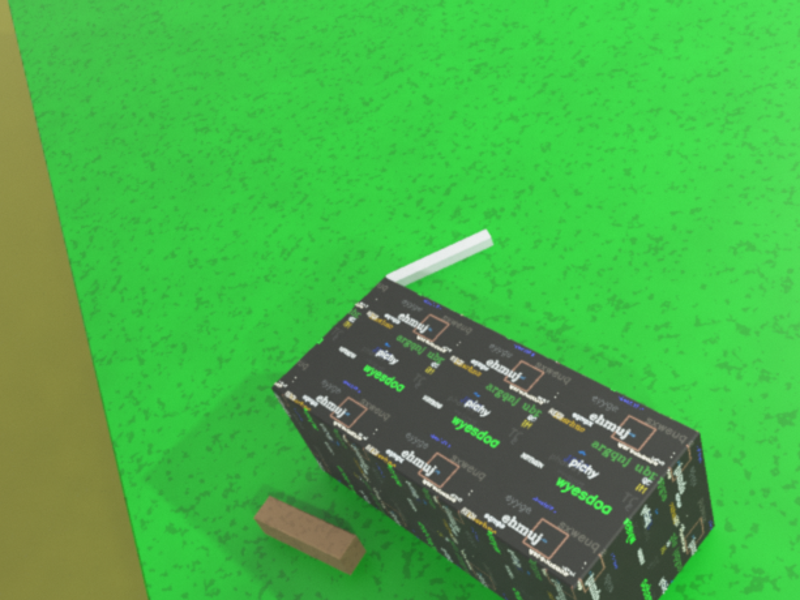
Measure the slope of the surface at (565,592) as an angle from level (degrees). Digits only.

89

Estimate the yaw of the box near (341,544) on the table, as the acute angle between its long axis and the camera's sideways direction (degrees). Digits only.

33

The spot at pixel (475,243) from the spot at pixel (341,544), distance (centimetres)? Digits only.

22.2

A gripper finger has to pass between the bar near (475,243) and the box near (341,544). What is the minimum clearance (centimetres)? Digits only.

16.4

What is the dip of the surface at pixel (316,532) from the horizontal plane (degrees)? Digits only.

0

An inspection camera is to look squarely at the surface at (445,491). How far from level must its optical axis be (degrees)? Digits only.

89

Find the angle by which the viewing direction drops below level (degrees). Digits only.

43

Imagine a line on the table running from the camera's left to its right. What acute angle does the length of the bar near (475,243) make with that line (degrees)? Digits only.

18

